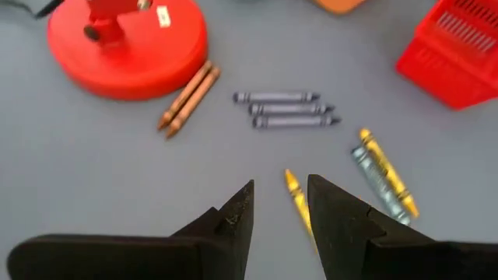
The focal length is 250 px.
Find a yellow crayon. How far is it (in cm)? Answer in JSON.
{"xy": [405, 197], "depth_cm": 23.1}
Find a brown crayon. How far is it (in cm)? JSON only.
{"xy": [185, 112], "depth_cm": 23.2}
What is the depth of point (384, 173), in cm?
24.4
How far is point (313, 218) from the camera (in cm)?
9.3
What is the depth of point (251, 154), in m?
0.233
